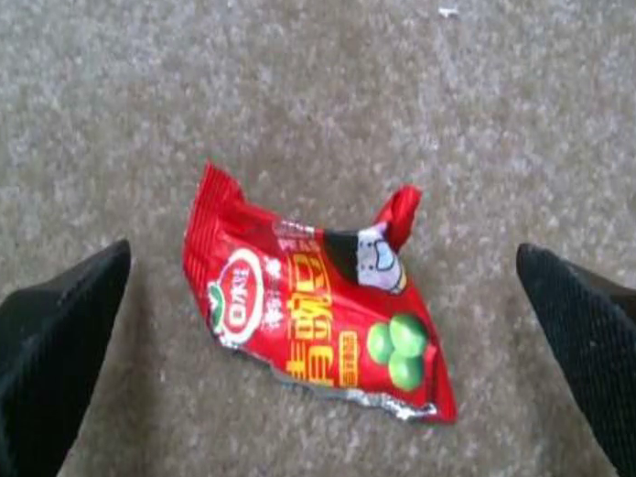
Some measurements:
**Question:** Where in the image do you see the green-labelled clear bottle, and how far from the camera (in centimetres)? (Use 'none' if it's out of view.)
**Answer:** none

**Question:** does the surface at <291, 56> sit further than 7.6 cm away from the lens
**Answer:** yes

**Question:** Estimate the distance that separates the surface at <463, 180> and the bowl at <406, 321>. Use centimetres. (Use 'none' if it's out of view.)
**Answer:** none

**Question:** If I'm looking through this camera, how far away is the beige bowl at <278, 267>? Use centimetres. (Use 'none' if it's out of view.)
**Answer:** none

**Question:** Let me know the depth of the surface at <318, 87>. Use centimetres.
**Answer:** about 15.9 cm

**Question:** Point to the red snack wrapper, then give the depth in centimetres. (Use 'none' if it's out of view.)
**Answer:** <316, 309>, 11.4 cm

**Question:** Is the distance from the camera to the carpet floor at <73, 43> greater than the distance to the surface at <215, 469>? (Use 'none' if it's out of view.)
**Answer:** yes

